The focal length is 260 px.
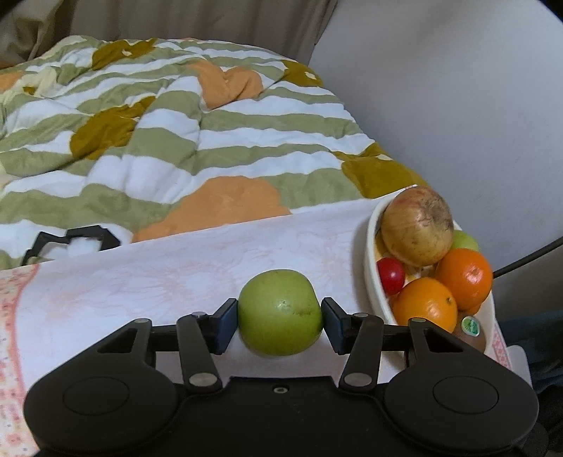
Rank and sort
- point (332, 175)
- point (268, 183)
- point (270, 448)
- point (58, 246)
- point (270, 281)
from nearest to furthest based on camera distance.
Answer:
point (270, 448) → point (270, 281) → point (58, 246) → point (268, 183) → point (332, 175)

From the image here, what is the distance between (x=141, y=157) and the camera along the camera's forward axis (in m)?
0.358

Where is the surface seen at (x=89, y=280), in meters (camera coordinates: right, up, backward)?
(-0.132, -0.024, -0.145)

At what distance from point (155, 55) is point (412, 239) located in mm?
868

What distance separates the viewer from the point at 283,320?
0.129 metres

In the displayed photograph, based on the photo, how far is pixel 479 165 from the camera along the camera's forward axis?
563 mm

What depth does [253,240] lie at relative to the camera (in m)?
0.217

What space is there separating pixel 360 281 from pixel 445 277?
7.8 centimetres

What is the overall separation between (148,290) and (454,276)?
23.7 centimetres

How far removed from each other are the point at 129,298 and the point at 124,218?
0.235m

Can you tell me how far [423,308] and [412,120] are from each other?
779 millimetres

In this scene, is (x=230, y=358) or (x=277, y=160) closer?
(x=230, y=358)

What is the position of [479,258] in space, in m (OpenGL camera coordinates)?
(0.180, -0.012, -0.189)

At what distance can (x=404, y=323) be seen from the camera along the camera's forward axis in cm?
17.3

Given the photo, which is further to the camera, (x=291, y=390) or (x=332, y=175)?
(x=332, y=175)

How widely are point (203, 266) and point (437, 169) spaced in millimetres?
785

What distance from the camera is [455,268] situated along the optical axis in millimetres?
191

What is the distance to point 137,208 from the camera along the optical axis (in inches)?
13.82

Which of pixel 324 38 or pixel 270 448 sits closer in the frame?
pixel 270 448

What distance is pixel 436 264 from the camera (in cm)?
21.2

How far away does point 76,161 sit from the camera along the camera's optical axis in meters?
0.366

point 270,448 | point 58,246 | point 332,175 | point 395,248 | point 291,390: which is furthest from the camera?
point 332,175

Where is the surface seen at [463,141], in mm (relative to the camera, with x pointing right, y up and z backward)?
(528, 302, -582)
